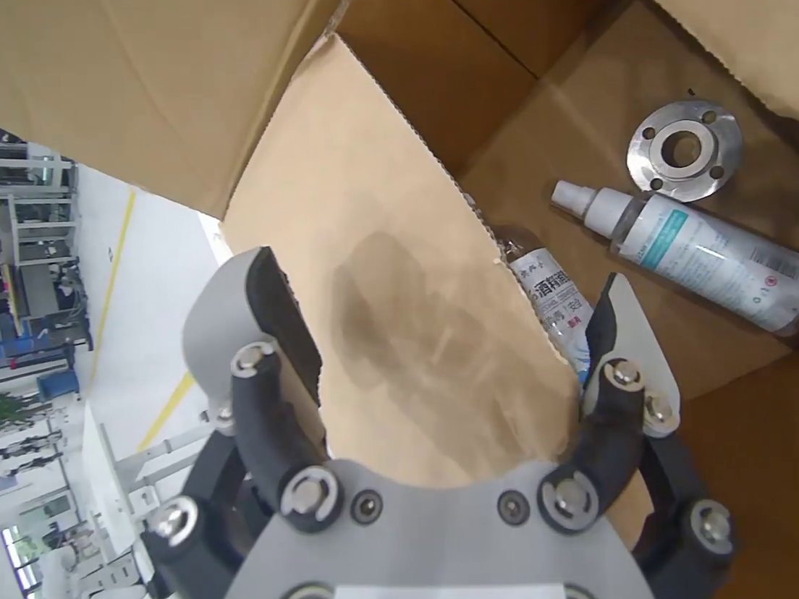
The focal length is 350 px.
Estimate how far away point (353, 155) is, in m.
0.13
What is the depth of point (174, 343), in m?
2.31
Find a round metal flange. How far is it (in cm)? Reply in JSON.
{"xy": [651, 166], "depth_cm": 20.0}
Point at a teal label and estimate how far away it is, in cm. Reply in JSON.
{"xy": [677, 216], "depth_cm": 18.7}
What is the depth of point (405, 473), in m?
0.13
